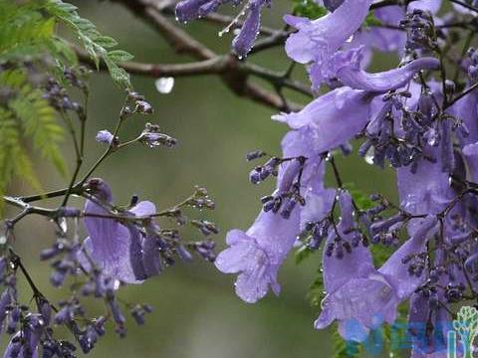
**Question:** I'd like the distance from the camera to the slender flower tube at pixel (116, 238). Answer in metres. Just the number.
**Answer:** 0.369

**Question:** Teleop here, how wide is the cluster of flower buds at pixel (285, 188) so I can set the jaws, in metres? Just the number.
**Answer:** 0.014

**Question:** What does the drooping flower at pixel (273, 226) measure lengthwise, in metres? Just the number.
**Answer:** 0.048

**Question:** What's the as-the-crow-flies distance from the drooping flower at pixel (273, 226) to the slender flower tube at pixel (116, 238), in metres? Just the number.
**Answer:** 0.050

